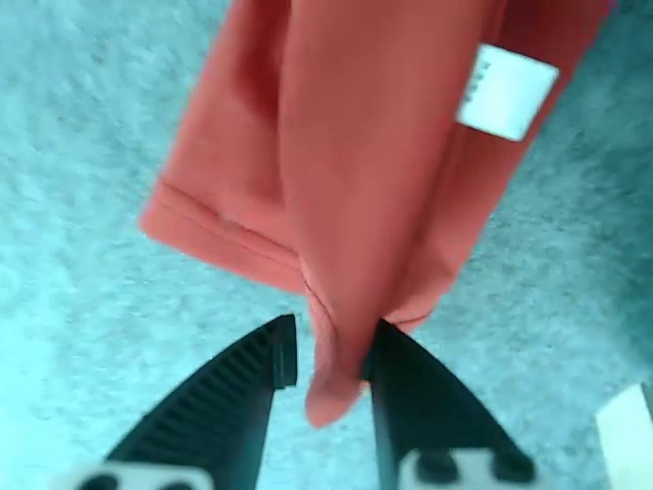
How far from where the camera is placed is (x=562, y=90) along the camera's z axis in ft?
0.459

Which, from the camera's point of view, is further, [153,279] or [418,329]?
[153,279]

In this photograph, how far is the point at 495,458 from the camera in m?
0.074

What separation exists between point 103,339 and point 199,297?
0.068 meters

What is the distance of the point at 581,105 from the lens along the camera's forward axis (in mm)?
141

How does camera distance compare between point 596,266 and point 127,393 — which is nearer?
point 596,266

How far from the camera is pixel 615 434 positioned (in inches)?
6.12

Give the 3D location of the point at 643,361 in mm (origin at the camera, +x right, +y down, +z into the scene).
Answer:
(108, 39, 156)

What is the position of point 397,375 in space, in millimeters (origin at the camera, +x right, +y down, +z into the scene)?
(17, 30, 107)

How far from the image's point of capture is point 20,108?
204 mm

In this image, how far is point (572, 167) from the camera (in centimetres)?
14.7

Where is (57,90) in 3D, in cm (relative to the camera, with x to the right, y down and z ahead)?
(-11.3, -6.6, 19.5)

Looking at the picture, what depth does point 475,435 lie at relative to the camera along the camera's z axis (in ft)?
0.275

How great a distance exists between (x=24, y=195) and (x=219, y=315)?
111mm

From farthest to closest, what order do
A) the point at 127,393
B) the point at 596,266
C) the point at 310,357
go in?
the point at 127,393, the point at 310,357, the point at 596,266

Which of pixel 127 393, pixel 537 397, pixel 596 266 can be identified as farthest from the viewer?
pixel 127 393

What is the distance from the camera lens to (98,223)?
8.37 inches

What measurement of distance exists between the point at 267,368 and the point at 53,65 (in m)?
0.164

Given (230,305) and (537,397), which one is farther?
(230,305)

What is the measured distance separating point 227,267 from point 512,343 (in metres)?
0.116

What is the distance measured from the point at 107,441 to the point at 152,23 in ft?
0.738

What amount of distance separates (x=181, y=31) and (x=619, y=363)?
0.196 metres

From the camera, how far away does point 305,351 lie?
20.3 centimetres
